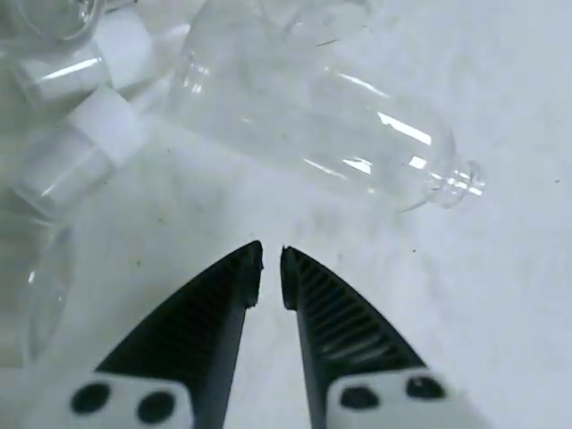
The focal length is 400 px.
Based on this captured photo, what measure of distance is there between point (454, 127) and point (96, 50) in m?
0.154

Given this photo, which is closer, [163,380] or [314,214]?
[163,380]

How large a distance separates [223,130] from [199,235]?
0.044 meters

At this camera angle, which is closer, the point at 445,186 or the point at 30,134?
the point at 30,134

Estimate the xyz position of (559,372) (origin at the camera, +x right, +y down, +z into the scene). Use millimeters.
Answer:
(134, 80, 204)

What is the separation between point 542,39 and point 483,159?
0.258 feet

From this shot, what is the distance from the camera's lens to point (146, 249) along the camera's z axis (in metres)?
0.154

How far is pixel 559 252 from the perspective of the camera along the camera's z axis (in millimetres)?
203

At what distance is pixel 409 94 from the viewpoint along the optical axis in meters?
0.188

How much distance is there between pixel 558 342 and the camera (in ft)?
0.663

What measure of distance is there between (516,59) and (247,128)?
5.72 inches

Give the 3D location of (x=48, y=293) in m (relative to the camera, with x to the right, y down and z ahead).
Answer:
(-0.087, 0.028, 0.143)

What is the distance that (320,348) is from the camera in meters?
0.091

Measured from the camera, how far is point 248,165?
16.6cm

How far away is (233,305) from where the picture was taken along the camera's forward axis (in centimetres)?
10.8

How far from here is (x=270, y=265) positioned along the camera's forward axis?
6.53 inches

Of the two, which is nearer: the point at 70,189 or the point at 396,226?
the point at 70,189

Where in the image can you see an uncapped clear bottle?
(313, 107)
